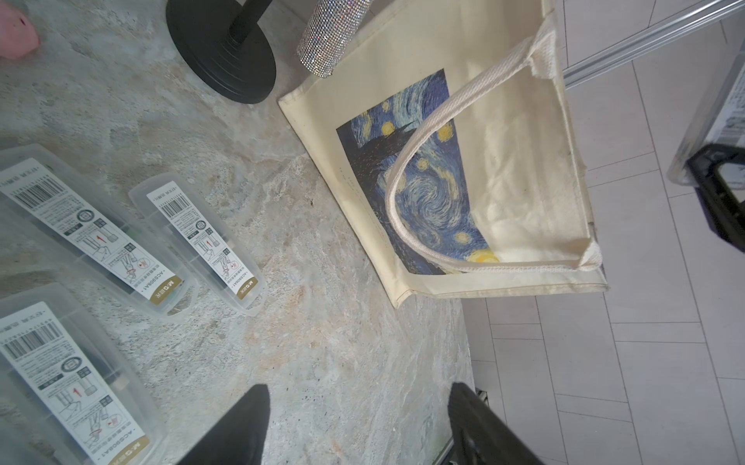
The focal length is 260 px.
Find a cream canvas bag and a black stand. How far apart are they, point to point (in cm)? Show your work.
Cream canvas bag: pixel (433, 128), depth ≈ 21.7 cm
Black stand: pixel (221, 42), depth ≈ 27.3 cm
Gap across the image ≈ 23.3 cm
Depth gap = 27.3 - 21.7 = 5.6 cm
Distance = √(gap across the image² + depth gap²) = √(23.3² + 5.6²) = 24.0 cm
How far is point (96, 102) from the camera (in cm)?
20.0
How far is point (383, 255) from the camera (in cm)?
41.8
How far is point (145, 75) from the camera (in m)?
0.23
